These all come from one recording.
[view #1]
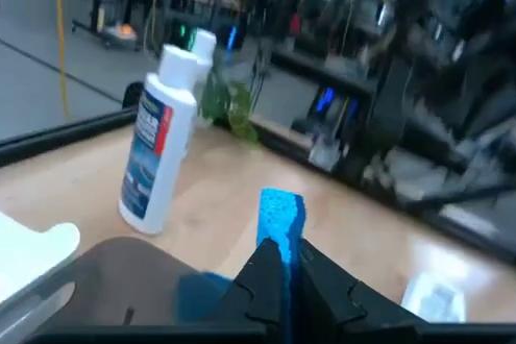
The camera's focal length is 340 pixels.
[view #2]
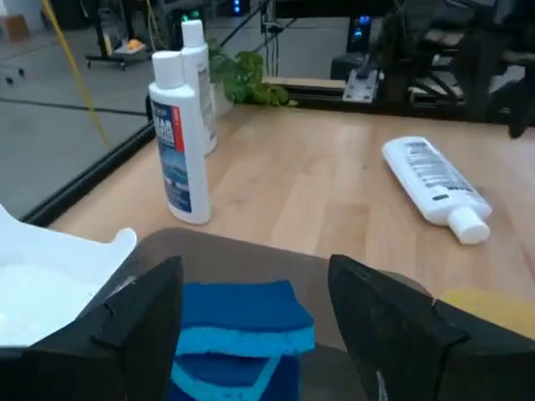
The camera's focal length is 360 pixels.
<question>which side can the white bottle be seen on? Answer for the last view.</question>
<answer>right</answer>
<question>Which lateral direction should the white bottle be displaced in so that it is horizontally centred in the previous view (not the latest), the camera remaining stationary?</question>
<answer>right</answer>
